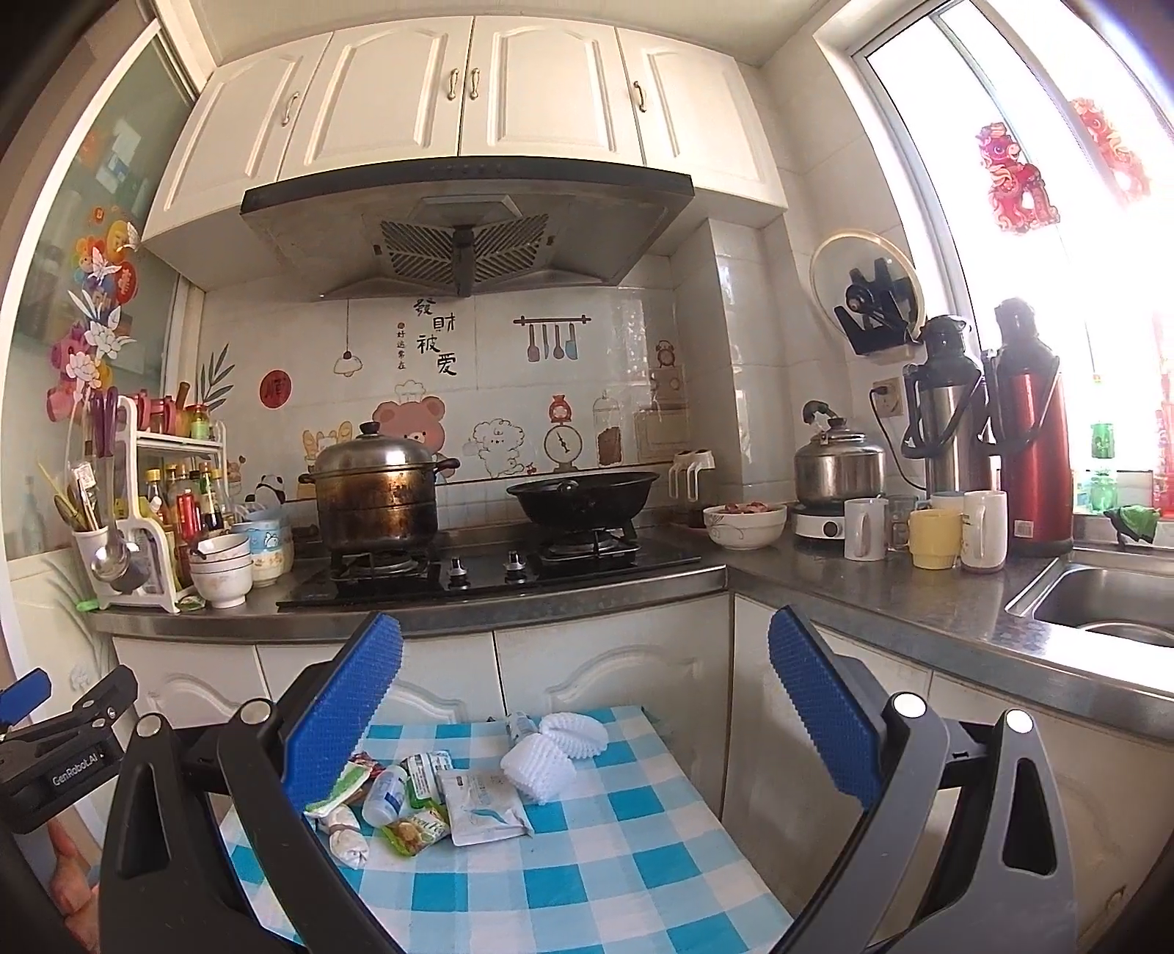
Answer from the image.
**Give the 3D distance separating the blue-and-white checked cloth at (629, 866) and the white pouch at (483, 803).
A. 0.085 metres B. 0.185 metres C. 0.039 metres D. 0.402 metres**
B

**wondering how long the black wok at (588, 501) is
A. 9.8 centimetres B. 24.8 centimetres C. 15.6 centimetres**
B

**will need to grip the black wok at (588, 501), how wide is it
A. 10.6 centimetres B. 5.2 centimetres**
A

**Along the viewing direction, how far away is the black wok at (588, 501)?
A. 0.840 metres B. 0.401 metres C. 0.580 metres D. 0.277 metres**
A

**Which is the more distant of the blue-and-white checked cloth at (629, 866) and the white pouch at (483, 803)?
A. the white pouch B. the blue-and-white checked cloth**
A

